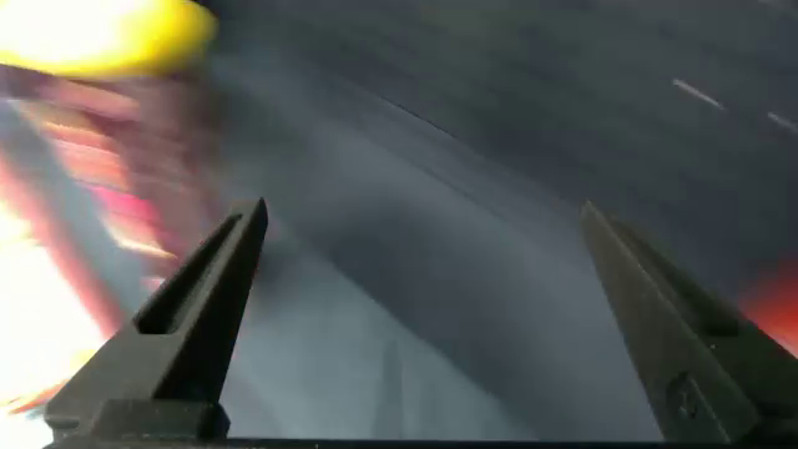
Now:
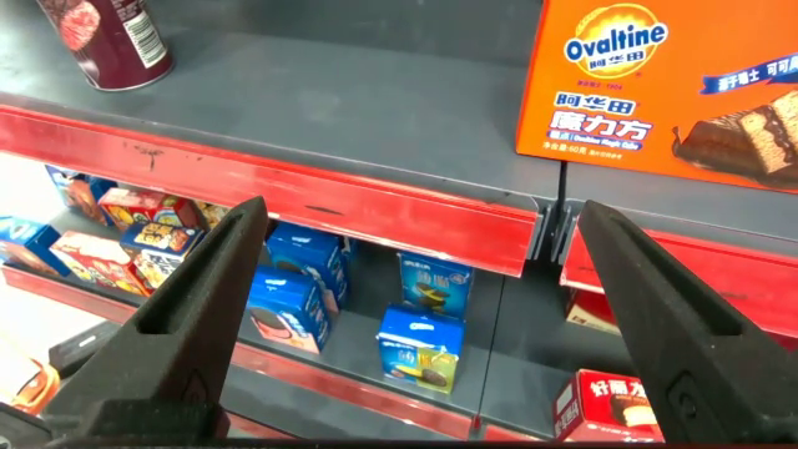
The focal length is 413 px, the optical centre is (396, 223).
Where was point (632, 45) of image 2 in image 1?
out of view
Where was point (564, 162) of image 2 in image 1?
out of view
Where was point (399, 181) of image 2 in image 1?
out of view
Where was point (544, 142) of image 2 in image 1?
out of view
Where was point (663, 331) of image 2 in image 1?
on the gripper
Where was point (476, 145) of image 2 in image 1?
out of view
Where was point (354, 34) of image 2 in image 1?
[446, 336]
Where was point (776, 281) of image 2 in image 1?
out of view
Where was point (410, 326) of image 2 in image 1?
out of view
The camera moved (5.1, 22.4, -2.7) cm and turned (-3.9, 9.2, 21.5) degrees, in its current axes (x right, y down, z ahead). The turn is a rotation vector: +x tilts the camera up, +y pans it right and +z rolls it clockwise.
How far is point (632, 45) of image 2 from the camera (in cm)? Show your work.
Same point in image 1: out of view, so can't triangulate
Depth by eye ≈ 18.1 cm
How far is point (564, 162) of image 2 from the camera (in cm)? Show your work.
Same point in image 1: out of view, so can't triangulate
Depth by eye ≈ 24.0 cm
